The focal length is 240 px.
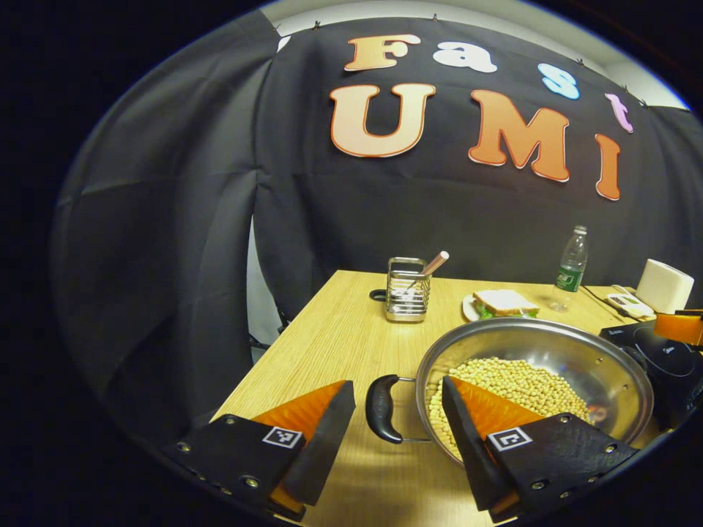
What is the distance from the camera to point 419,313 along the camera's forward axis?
1.219ft

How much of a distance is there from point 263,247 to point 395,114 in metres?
0.578

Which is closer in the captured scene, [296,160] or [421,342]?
[421,342]

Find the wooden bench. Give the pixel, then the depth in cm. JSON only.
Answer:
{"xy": [337, 329], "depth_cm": 35.4}

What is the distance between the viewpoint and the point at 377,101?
51.7 cm

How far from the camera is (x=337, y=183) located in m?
0.634

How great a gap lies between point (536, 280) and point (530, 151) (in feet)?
1.532

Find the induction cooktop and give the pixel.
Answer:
(667, 362)

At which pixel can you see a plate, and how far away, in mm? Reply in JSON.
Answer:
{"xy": [469, 309], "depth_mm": 397}

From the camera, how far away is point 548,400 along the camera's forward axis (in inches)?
5.69

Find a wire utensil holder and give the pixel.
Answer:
[407,289]

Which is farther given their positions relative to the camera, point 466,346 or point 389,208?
point 389,208

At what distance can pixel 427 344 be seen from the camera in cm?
31.4

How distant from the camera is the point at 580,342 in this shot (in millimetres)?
173

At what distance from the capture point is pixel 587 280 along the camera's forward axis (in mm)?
499

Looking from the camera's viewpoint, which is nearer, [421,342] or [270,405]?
[270,405]

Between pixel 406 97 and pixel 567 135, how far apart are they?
1.759 ft

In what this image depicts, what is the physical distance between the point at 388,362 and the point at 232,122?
2.508ft

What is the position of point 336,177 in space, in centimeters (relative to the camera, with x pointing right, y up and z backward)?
(-5.2, 27.7, -62.9)

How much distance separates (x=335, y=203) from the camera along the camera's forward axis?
25.81 inches

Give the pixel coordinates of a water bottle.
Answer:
[572, 267]

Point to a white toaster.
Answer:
[663,285]

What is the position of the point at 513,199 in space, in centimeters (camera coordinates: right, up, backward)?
(44.3, 21.3, -51.8)
